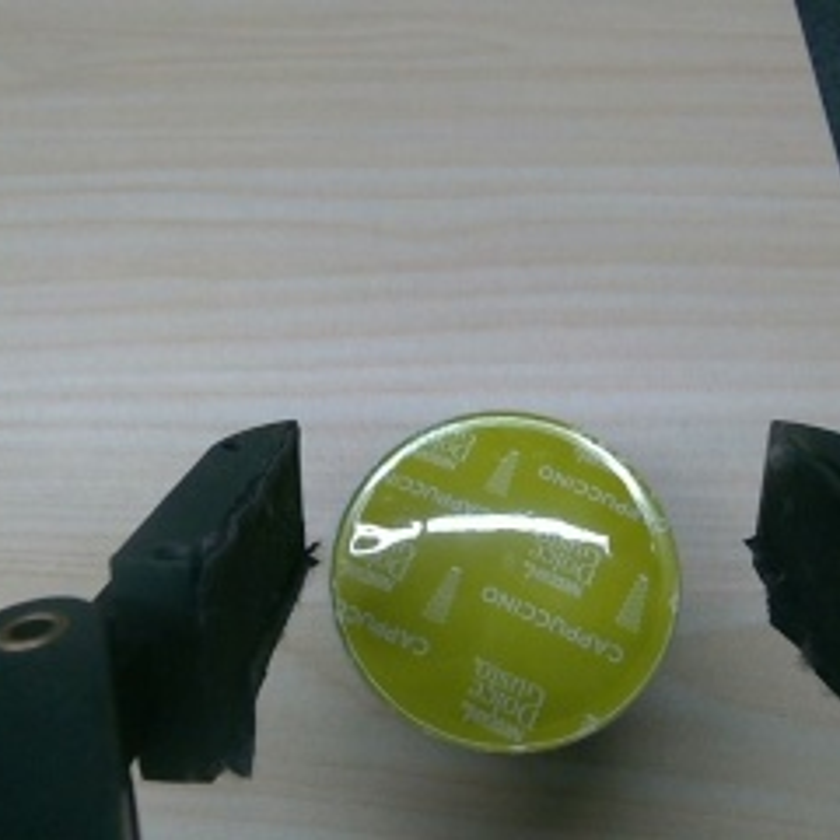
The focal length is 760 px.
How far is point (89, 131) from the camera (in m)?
0.215
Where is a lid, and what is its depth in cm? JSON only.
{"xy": [505, 551], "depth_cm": 11.6}
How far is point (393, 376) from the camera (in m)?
0.173
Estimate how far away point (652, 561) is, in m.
0.114
